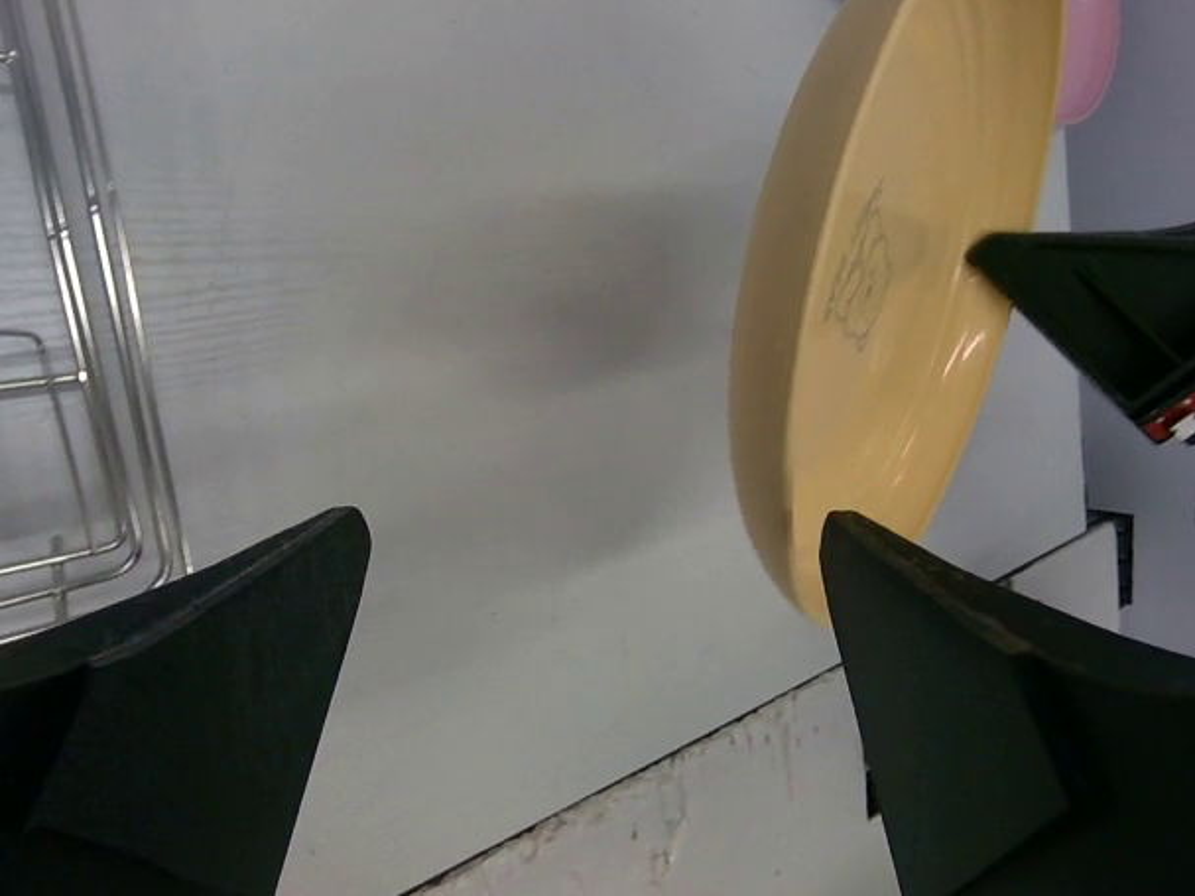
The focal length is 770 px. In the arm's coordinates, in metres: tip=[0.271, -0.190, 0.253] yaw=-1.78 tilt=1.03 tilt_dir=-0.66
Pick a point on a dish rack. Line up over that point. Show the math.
Dish rack: at (89, 512)
Spot straight below the gripper: (297, 470)
Offset right in the picture ≈ -0.077 m
Offset up in the picture ≈ -0.015 m
Picture right, in the arm's axes = (cos(yaw), sin(yaw)) = (cos(-1.78), sin(-1.78)) = (-0.208, -0.978)
Picture up, in the arm's axes = (-sin(yaw), cos(yaw)) = (0.978, -0.208)
Move = offset right × picture right + offset up × picture up = -0.077 × (-0.208, -0.978) + (-0.015) × (0.978, -0.208) = (0.001, 0.078) m
New position = tip + move = (0.271, -0.190) + (0.001, 0.078) = (0.272, -0.112) m
Distance to move = √(0.001² + 0.078²) = 0.078 m
Lined up to begin with (within 0.02 m)? 0.078 ≥ 0.02, so no
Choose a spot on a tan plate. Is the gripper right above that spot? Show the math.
Tan plate: at (912, 148)
Spot straight below the gripper: (297, 470)
Offset right in the picture ≈ 0.115 m
Offset up in the picture ≈ 0.101 m
Picture right, in the arm's axes = (cos(yaw), sin(yaw)) = (cos(-1.78), sin(-1.78)) = (-0.208, -0.978)
Picture up, in the arm's axes = (-sin(yaw), cos(yaw)) = (0.978, -0.208)
Move = offset right × picture right + offset up × picture up = 0.115 × (-0.208, -0.978) + 0.101 × (0.978, -0.208) = (0.075, -0.133) m
New position = tip + move = (0.271, -0.190) + (0.075, -0.133) = (0.346, -0.323) m
Distance to move = √(0.075² + (-0.133)²) = 0.153 m
Lined up (within 0.02 m)? 0.153 ≥ 0.02, so no
